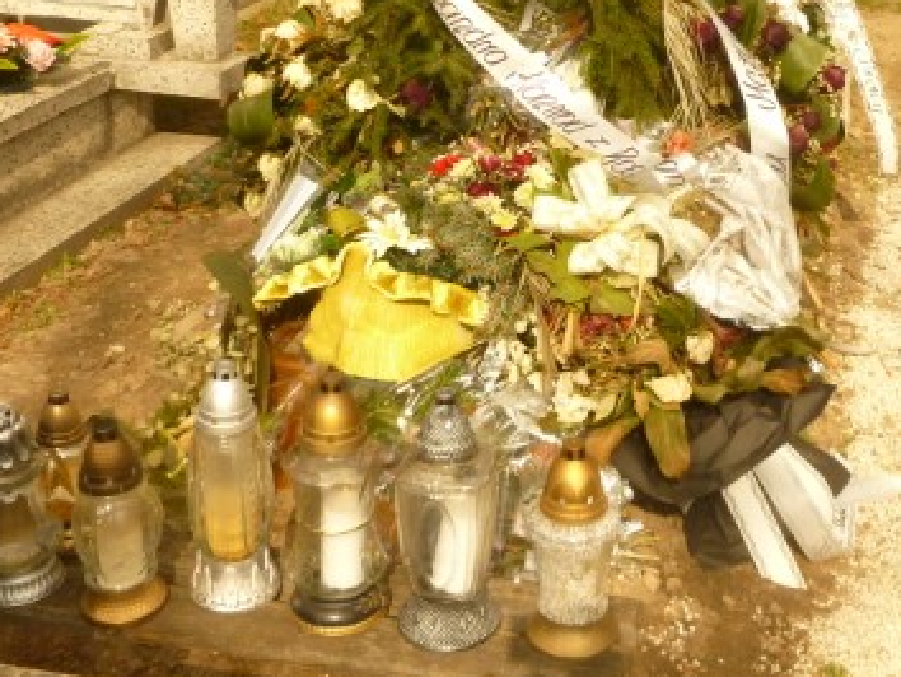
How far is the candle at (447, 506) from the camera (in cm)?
145.2
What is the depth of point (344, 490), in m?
1.411
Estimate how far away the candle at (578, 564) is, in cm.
144.7
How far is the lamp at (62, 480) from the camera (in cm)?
167.0
